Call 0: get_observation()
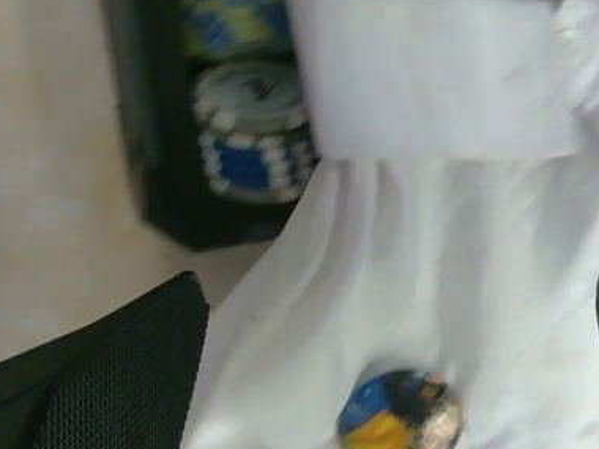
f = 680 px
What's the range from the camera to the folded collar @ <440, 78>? The distance between the lens and the folded collar @ <440, 78> is 190 millimeters.
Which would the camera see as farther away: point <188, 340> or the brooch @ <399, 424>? Looking at point <188, 340> and the brooch @ <399, 424>, the one further back is the brooch @ <399, 424>.
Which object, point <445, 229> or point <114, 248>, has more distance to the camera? Of the pair point <445, 229> and point <114, 248>, the one farther out is point <114, 248>.
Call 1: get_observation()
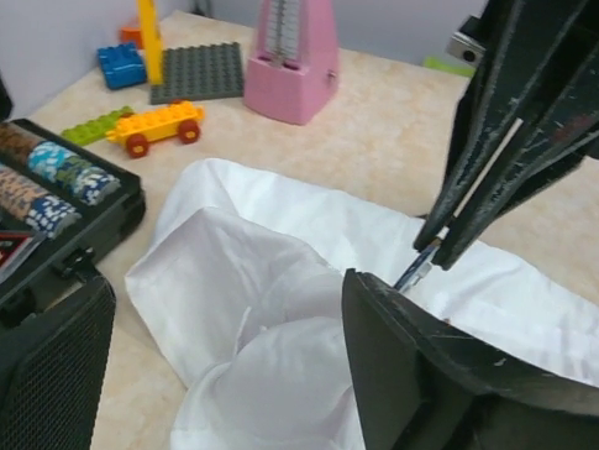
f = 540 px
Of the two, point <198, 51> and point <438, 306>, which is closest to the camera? Of the two, point <198, 51> and point <438, 306>, the one nearest the camera is point <438, 306>.
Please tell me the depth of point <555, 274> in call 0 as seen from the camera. The estimated depth of point <555, 274> in call 0 from the camera is 218 millimeters.
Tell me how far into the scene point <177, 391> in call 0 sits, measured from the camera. The camera is separated from point <177, 391> in call 0 by 133 millimeters.
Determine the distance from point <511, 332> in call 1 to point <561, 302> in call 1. Point <561, 302> in call 1 lies at a distance from point <511, 332> in call 1 of about 56 millimeters.
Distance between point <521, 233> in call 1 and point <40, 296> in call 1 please Between point <521, 233> in call 1 and point <40, 296> in call 1, the distance is 454 millimeters.
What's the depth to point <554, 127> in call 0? Measured from the camera, point <554, 127> in call 0 is 197 millimeters away.
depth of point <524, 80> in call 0 From the lens, point <524, 80> in call 0 is about 195 millimeters away.
